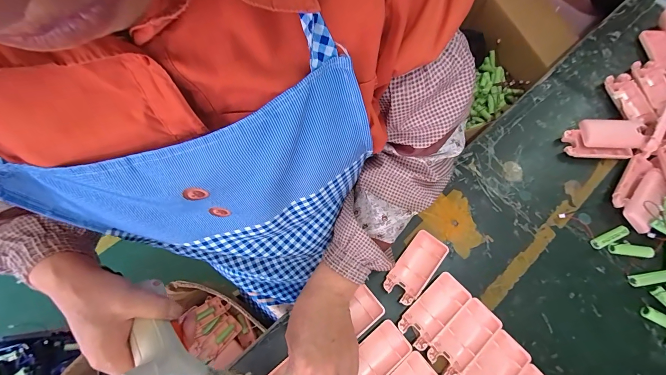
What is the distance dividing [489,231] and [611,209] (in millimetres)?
187

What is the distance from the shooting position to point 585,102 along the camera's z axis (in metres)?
0.498

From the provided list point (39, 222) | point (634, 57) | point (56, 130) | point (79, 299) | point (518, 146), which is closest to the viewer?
point (56, 130)

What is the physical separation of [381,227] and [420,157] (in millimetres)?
82

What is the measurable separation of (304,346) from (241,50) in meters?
0.258

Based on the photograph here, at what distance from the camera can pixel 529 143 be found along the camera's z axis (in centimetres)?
46.9

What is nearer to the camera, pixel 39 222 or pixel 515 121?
pixel 39 222

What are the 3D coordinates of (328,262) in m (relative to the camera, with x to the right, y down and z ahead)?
(-0.003, 0.081, 0.330)

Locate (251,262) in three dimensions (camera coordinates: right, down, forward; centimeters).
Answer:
(-9.8, 9.1, 37.7)

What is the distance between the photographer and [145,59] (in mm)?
160

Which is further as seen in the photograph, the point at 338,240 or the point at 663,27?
the point at 663,27

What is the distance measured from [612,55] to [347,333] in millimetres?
658

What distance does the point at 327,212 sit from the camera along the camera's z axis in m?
0.331

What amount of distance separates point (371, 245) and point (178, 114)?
0.687 feet

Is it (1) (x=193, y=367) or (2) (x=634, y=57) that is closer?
(1) (x=193, y=367)

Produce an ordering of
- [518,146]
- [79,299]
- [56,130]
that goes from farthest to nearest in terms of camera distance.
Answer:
[518,146] → [79,299] → [56,130]

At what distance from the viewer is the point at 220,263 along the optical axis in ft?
1.231

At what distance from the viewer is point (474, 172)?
451 millimetres

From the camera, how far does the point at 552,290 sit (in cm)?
38.9

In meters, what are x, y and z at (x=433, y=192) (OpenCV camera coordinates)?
(0.110, 0.006, 0.329)

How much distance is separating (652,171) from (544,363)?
1.046 feet

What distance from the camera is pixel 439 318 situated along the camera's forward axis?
370 mm

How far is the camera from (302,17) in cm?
16.6
